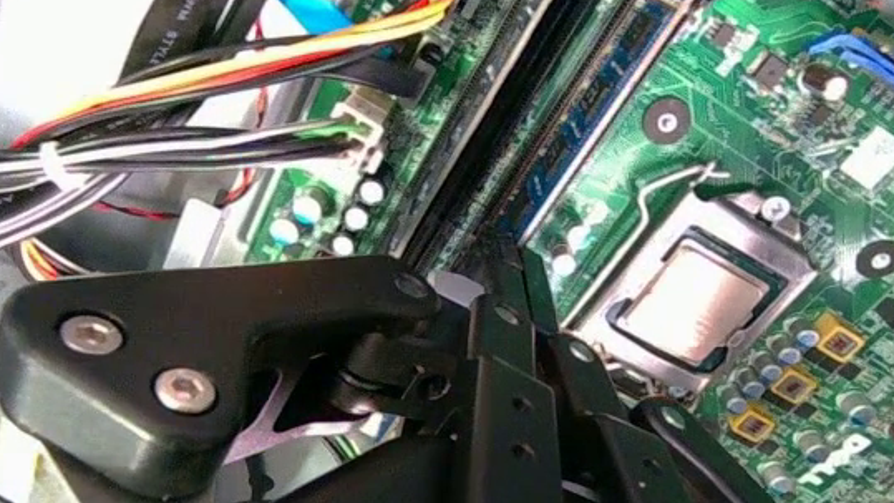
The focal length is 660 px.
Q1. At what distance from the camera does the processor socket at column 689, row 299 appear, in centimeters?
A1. approximately 18.5 cm

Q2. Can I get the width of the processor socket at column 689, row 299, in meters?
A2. approximately 0.056 m

